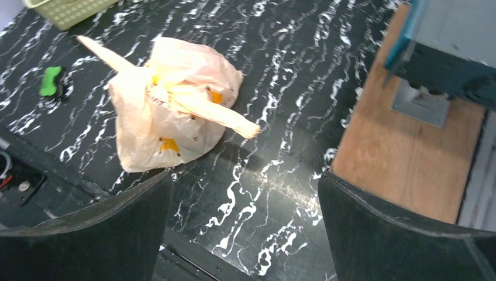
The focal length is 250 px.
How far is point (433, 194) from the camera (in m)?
0.45
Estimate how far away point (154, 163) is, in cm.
45.8
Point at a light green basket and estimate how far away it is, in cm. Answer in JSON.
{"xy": [66, 12], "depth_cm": 59.0}
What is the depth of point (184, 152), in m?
0.47
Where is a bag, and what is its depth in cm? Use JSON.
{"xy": [174, 95], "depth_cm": 39.4}
